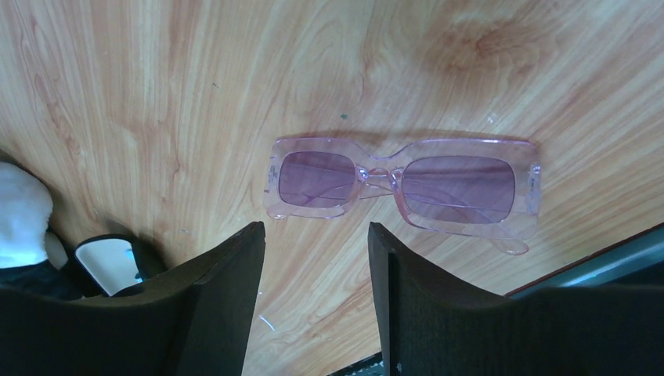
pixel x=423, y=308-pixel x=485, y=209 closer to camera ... pixel x=423, y=308
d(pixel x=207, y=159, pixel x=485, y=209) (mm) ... 190
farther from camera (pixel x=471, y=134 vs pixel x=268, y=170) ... pixel x=268, y=170
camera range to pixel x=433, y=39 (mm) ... 140
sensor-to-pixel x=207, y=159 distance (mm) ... 249
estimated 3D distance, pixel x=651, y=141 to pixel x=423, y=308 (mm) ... 138
